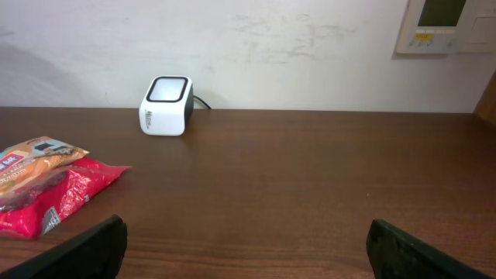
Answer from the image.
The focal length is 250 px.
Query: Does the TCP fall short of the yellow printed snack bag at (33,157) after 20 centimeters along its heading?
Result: Yep.
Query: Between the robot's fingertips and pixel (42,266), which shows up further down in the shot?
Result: Pixel (42,266).
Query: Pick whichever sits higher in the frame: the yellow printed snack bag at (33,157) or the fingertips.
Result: The yellow printed snack bag at (33,157).
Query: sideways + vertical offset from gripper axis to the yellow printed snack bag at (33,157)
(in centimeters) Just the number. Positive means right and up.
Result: -30.9, -10.4
